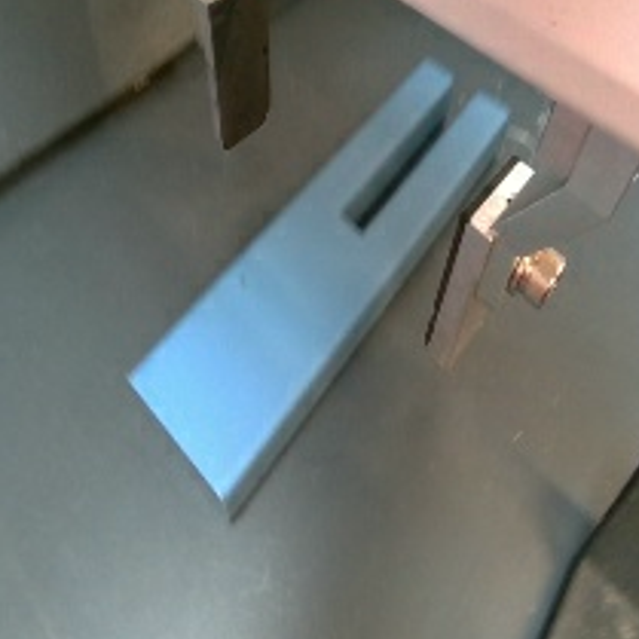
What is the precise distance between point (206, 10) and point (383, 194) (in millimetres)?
85

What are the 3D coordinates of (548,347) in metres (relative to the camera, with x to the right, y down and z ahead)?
(0.075, 0.007, 0.159)

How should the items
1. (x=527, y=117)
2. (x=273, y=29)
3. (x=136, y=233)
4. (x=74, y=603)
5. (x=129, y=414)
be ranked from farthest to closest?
(x=273, y=29)
(x=527, y=117)
(x=136, y=233)
(x=129, y=414)
(x=74, y=603)

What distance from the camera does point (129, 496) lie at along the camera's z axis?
13.3cm

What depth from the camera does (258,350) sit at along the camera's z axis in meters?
0.137

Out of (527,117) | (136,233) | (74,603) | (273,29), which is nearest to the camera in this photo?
(74,603)

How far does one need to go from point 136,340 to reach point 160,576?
0.057m

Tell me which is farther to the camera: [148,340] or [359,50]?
[359,50]

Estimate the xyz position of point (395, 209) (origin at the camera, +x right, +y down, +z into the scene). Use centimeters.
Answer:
(2.6, -2.8, 16.2)

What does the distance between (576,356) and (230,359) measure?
0.363 ft

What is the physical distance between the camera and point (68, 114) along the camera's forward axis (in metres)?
0.186

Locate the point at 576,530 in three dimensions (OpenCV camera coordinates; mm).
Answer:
(70, 43, 133)

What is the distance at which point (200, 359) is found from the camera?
0.135 metres

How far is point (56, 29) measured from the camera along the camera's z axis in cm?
18.1

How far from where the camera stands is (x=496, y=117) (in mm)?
183

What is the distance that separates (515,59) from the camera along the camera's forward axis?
68 mm

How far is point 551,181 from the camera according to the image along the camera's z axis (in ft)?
0.309

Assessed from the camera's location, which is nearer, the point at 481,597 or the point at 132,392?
the point at 481,597

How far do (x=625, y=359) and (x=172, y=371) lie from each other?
0.467ft

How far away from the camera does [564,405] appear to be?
150mm

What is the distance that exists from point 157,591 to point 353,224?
106mm

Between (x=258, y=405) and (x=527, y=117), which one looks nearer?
(x=258, y=405)

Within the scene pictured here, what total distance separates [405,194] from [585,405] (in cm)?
7.6
